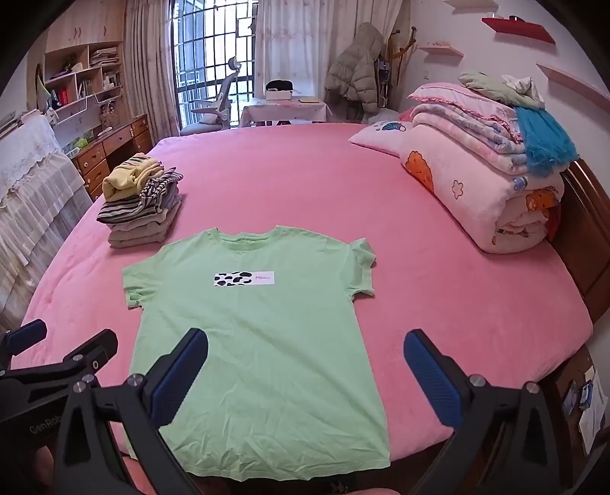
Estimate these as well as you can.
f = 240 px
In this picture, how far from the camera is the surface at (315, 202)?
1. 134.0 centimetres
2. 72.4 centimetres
2
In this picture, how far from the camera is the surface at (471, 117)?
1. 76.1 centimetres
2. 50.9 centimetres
2
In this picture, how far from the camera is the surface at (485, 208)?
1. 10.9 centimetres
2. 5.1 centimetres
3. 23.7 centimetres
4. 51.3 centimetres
4
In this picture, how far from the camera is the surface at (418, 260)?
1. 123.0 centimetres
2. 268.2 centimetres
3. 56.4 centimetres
3
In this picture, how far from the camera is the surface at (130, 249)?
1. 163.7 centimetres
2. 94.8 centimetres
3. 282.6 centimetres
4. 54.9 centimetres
4
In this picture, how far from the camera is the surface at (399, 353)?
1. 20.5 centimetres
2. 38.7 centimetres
2
